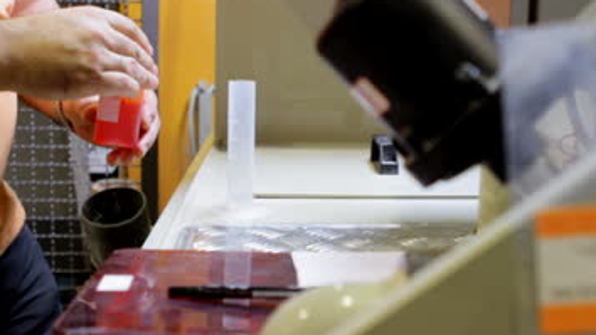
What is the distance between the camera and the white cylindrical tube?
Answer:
about 5.8 feet
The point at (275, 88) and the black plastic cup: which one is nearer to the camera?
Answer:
the black plastic cup
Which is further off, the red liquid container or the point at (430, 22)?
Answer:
the red liquid container
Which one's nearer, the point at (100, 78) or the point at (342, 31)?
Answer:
the point at (342, 31)
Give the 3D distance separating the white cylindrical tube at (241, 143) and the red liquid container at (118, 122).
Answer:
about 0.7 feet
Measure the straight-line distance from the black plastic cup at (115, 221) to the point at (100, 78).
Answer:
about 1.4 feet
